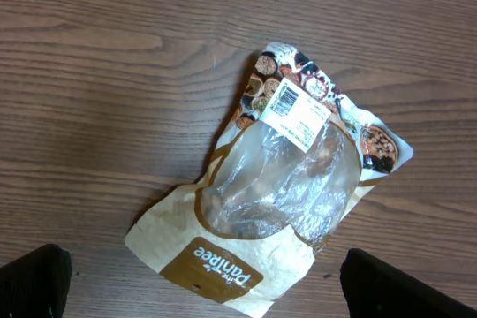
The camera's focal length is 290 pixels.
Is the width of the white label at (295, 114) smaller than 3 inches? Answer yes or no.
Yes.

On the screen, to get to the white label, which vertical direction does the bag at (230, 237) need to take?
Up.

